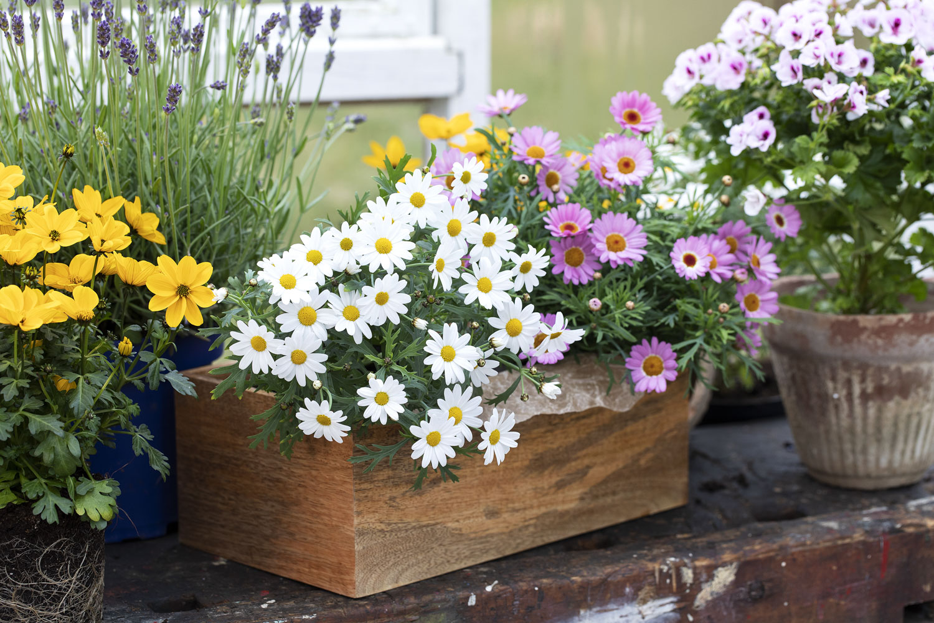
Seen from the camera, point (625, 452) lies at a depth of 100.9 centimeters.
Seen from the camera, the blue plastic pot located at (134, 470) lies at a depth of 93.6 centimeters.
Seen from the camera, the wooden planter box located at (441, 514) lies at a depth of 90.1 centimeters.
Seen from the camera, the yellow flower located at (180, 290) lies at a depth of 80.4 centimeters.
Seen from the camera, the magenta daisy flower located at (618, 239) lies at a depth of 91.8 centimeters.
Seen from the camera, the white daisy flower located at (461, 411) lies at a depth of 80.5 centimeters.
